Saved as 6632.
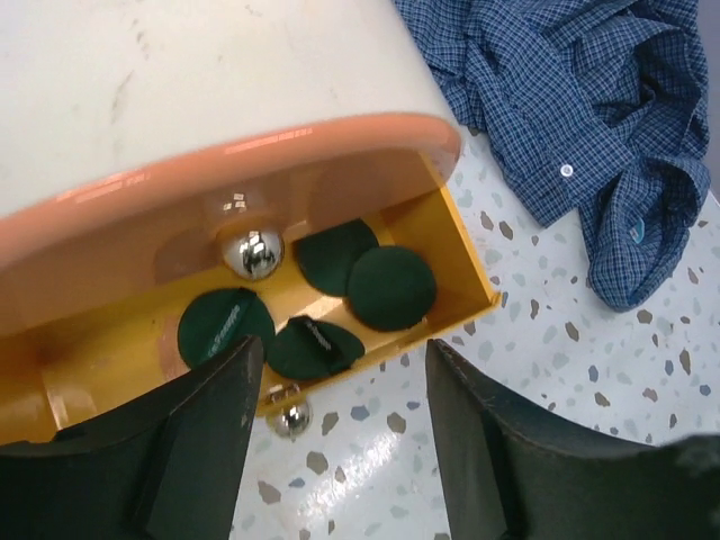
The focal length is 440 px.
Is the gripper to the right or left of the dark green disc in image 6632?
right
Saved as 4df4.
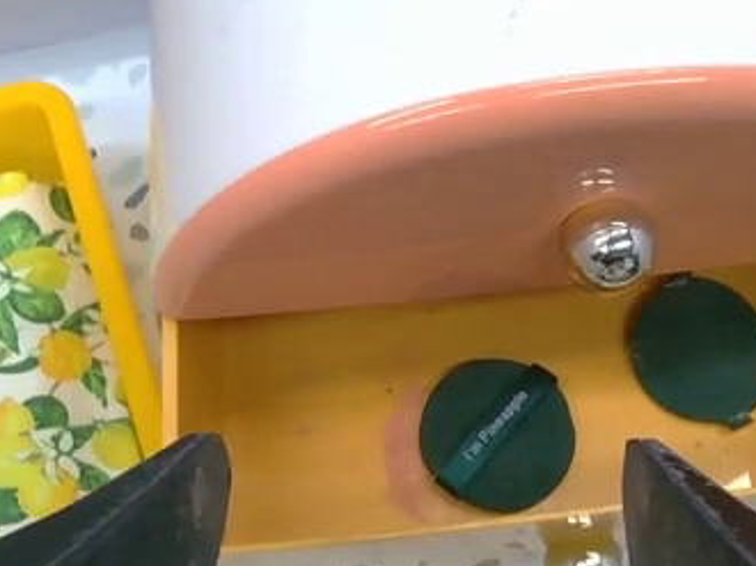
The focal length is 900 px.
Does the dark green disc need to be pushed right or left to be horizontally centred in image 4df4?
left
